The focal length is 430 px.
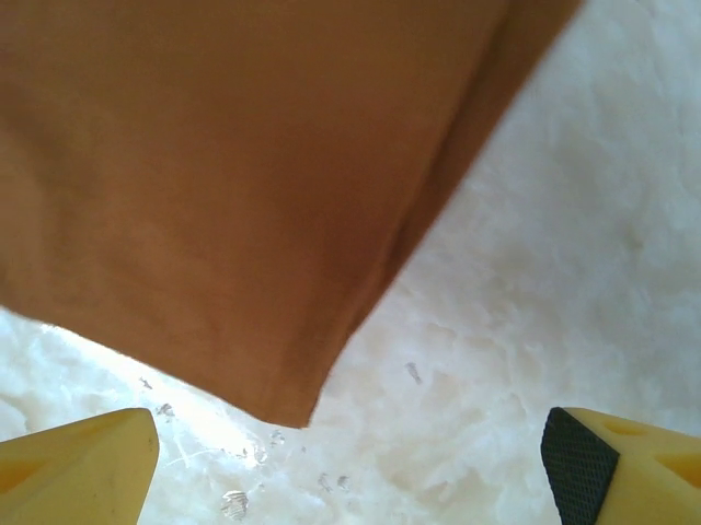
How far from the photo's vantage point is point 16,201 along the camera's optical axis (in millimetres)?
176

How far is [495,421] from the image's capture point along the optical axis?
24.9 cm

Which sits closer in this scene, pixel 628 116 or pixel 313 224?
pixel 313 224

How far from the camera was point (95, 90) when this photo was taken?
0.174 m

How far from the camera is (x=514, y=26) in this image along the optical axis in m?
0.209

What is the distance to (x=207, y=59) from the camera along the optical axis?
0.180m

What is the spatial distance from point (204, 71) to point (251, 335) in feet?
0.389

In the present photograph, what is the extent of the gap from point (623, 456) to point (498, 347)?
180mm

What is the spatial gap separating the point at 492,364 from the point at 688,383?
14.6 cm

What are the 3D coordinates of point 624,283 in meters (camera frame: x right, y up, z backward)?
(0.164, -0.010, -0.255)

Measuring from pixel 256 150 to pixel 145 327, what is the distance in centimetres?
9.5

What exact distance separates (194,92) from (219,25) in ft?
0.097

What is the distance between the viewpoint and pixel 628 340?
26.2cm

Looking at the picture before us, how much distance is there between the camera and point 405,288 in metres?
0.225

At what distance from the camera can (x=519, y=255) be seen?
0.237 m

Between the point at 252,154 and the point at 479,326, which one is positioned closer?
the point at 252,154

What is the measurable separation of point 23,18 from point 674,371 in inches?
15.23

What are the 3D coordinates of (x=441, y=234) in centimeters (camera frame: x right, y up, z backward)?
(4.8, 1.7, -22.5)

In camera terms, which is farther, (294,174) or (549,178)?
(549,178)

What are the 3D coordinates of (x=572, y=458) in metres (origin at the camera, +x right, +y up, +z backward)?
(0.042, -0.036, -0.081)

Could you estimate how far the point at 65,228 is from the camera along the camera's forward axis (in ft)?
0.593
